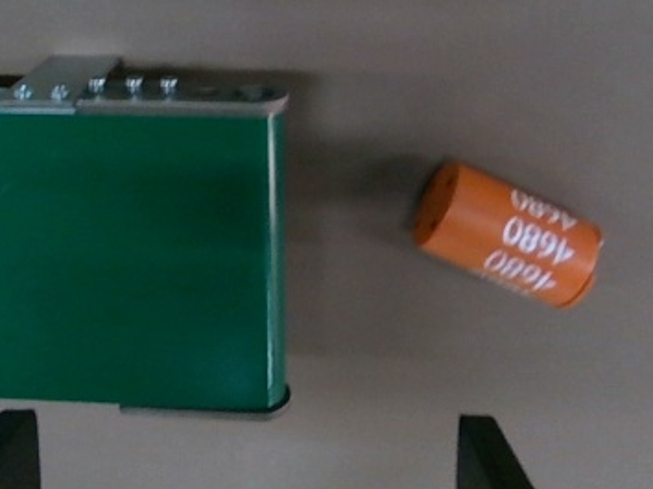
(1) Swiping the orange cylinder near x=521, y=242 away from the gripper: left or right, from the camera's view?
Solution: right
(2) Would tapping the orange cylinder near x=521, y=242 from the left move it closer to the middle of the image?
Solution: no
